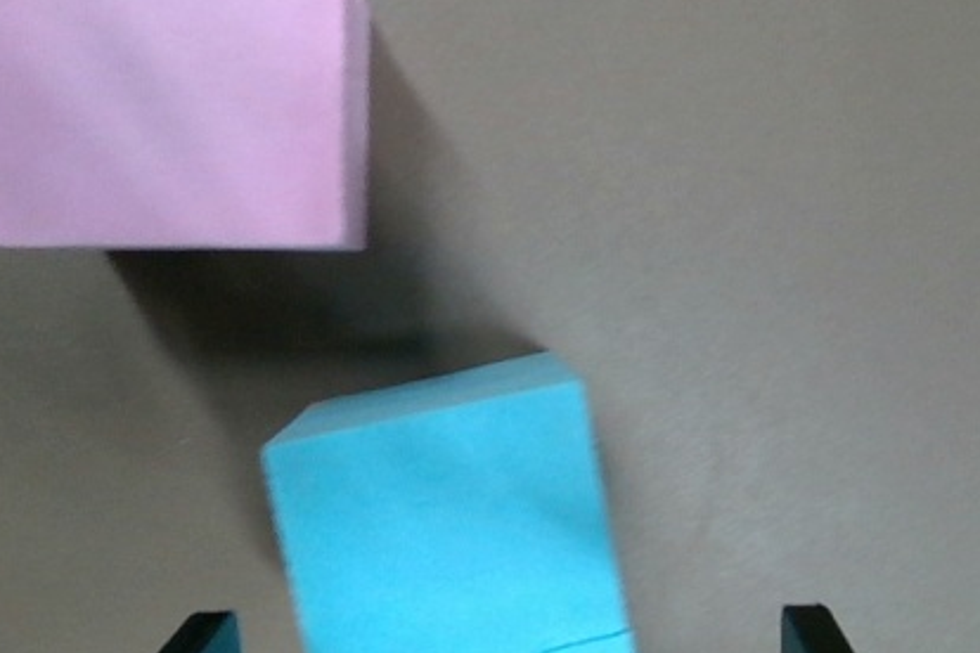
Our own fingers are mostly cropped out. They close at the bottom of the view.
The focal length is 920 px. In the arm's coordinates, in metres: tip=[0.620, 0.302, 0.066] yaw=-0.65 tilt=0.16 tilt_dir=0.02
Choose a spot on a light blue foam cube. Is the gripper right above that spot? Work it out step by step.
Light blue foam cube: at (443, 569)
Spot straight below the gripper: (508, 595)
Gap right in the image ≈ -0.013 m
Gap up in the image ≈ 0.005 m
Image right, in the arm's axes = (cos(yaw), sin(yaw)) = (cos(-0.65), sin(-0.65)) = (0.796, -0.605)
Image up, in the arm's axes = (-sin(yaw), cos(yaw)) = (0.605, 0.796)
Move = gap right × image right + gap up × image up = -0.013 × (0.796, -0.605) + 0.005 × (0.605, 0.796) = (-0.007, 0.012) m
Goal = tip + move = (0.620, 0.302) + (-0.007, 0.012) = (0.613, 0.314) m
Distance to move = √((-0.007)² + 0.012²) = 0.014 m
Lined up (within 0.02 m)? 0.014 < 0.02, so yes
